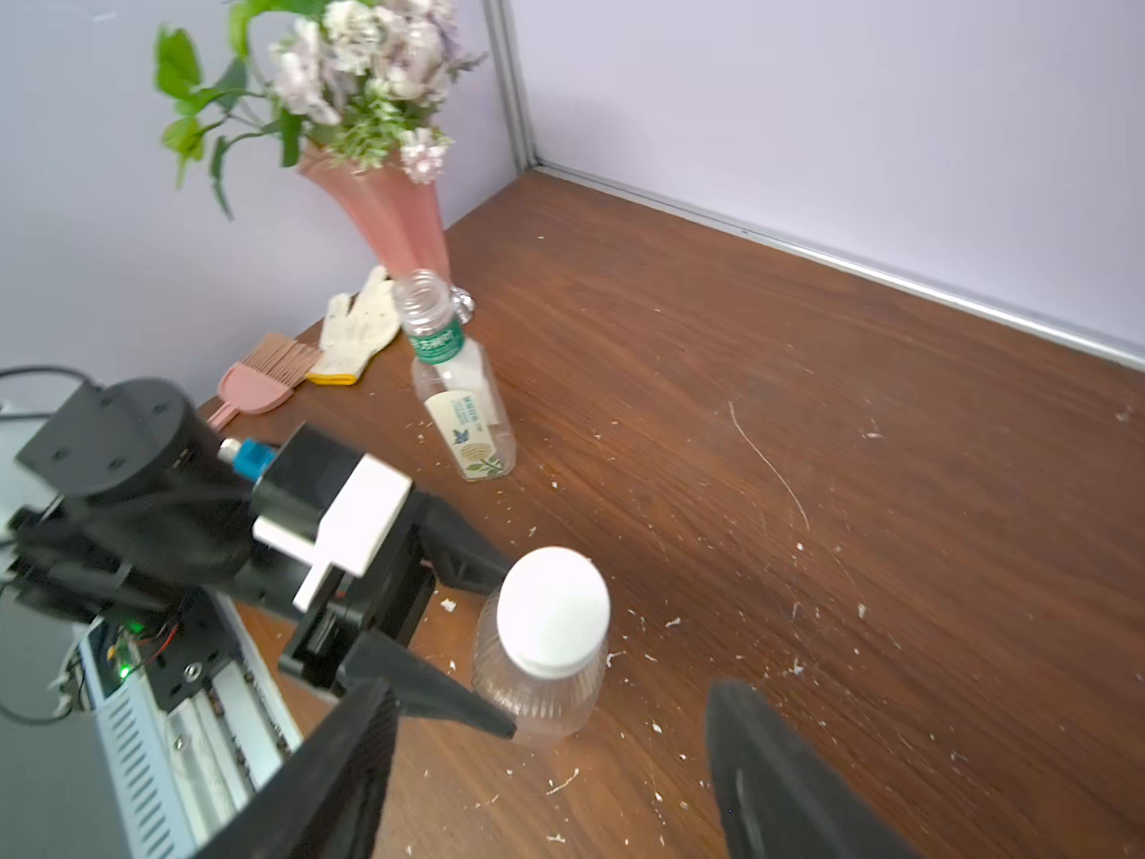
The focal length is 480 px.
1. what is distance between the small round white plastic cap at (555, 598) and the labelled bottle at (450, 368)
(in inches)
10.0 inches.
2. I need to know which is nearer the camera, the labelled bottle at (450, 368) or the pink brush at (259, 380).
The labelled bottle.
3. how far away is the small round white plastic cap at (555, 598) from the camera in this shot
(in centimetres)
15.9 centimetres.
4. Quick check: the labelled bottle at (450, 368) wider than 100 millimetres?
No.
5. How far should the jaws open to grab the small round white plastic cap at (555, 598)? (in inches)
1.5 inches.
